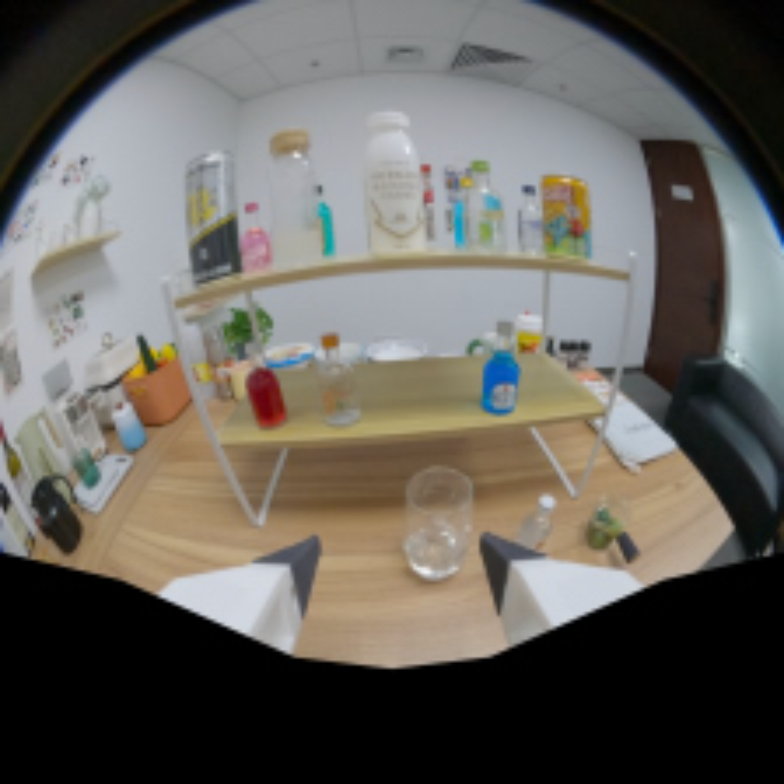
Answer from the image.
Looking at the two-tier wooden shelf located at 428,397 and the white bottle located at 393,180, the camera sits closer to the white bottle.
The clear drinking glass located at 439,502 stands 13.5 cm high.
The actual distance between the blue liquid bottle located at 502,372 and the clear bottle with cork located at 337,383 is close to 16.8 cm.
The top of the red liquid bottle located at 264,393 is 22.6 cm above the table.
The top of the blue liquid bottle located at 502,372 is 25.6 cm above the table.
